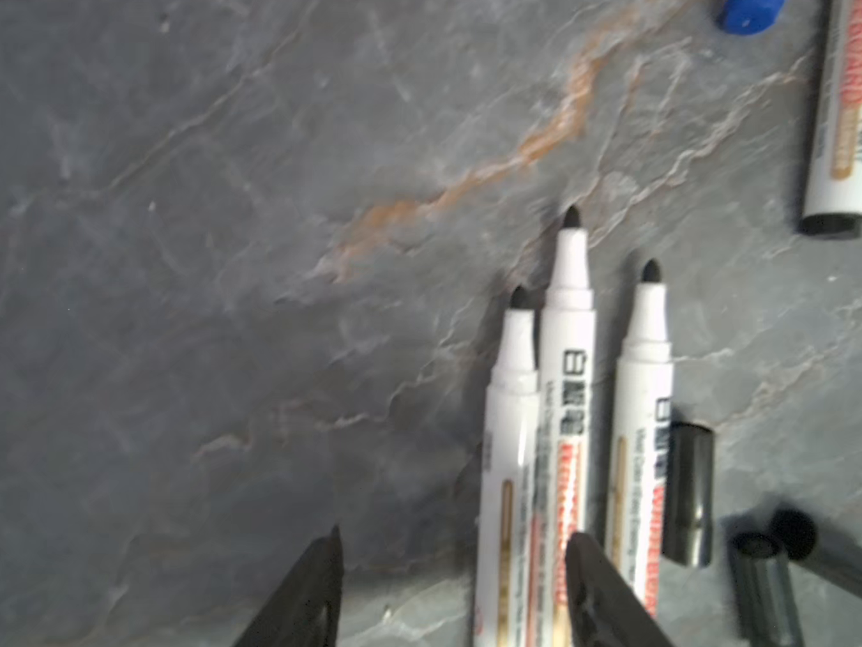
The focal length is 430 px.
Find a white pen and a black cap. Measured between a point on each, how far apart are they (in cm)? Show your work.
White pen: pixel (569, 317), depth: about 10.8 cm
Black cap: pixel (825, 551), depth: about 12.2 cm
Gap in the image plane: about 9.8 cm
Depth gap = 12.2 - 10.8 = 1.4 cm
Total distance = sqrt(gap in the image plane^2 + depth gap^2) = sqrt(9.8^2 + 1.4^2) = 9.9 cm
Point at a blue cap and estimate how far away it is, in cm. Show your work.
Position in the image: (756, 0)
Edges: (726, 0), (777, 15)
Span in the image = sqrt((777 - 726)^2 + (15 - 0)^2) = 53 px
Actual span: about 1.3 cm
Depth = focal length * actual span / span in the image = 430 * 1.3 / 53 = 10.5 cm
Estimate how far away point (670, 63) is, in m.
0.12
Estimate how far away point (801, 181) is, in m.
0.13
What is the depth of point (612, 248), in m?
0.12
